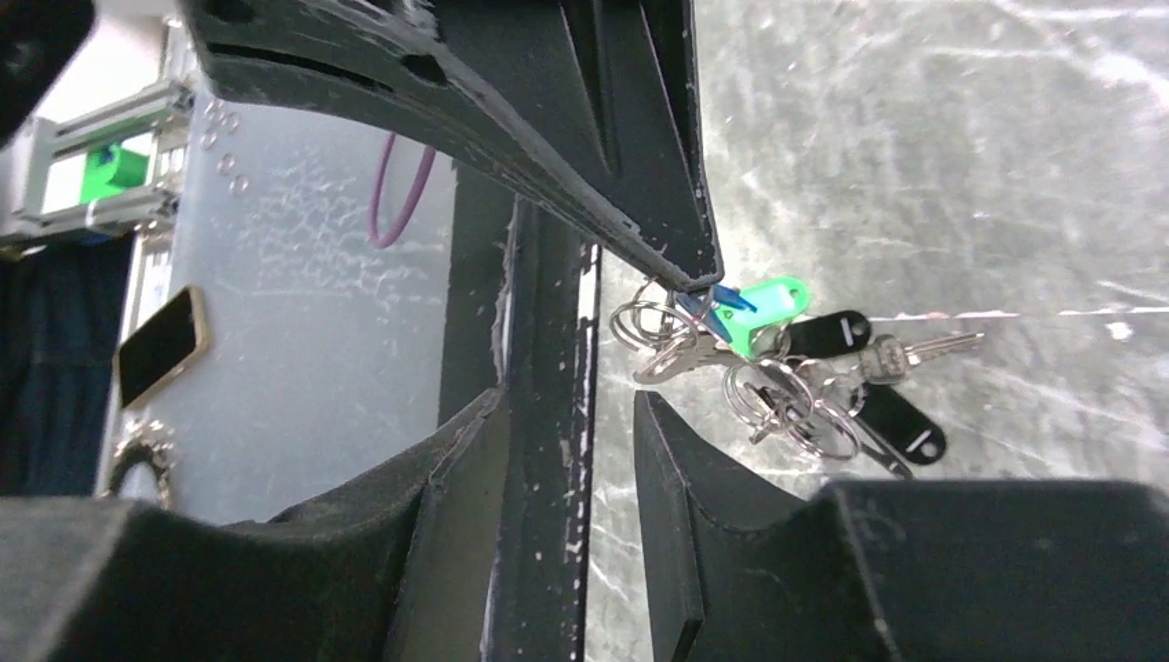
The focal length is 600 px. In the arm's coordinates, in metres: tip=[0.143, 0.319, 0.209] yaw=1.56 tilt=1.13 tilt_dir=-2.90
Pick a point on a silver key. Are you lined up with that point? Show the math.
Silver key: pixel (891, 357)
Going straight down, the gripper lands at: (755, 427)
Offset right in the picture ≈ 0.068 m
Offset up in the picture ≈ 0.034 m
Picture right, in the arm's axes = (cos(yaw), sin(yaw)) = (cos(1.56), sin(1.56)) = (0.011, 1.000)
Picture up, in the arm's axes = (-sin(yaw), cos(yaw)) = (-1.000, 0.011)
Move = offset right × picture right + offset up × picture up = 0.068 × (0.011, 1.000) + 0.034 × (-1.000, 0.011) = (-0.033, 0.068) m
Goal = tip + move = (0.143, 0.319) + (-0.033, 0.068) = (0.110, 0.387) m
Length of the move = √((-0.033)² + 0.068²) = 0.076 m
Lined up (within 0.02 m)? 0.076 ≥ 0.02, so no
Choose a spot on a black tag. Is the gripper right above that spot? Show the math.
Black tag: pixel (830, 337)
Going straight down, the gripper lands at: (755, 427)
Offset right in the picture ≈ 0.041 m
Offset up in the picture ≈ 0.045 m
Picture right, in the arm's axes = (cos(yaw), sin(yaw)) = (cos(1.56), sin(1.56)) = (0.011, 1.000)
Picture up, in the arm's axes = (-sin(yaw), cos(yaw)) = (-1.000, 0.011)
Move = offset right × picture right + offset up × picture up = 0.041 × (0.011, 1.000) + 0.045 × (-1.000, 0.011) = (-0.045, 0.041) m
Goal = tip + move = (0.143, 0.319) + (-0.045, 0.041) = (0.098, 0.360) m
Length of the move = √((-0.045)² + 0.041²) = 0.061 m
Lined up (within 0.02 m)? 0.061 ≥ 0.02, so no
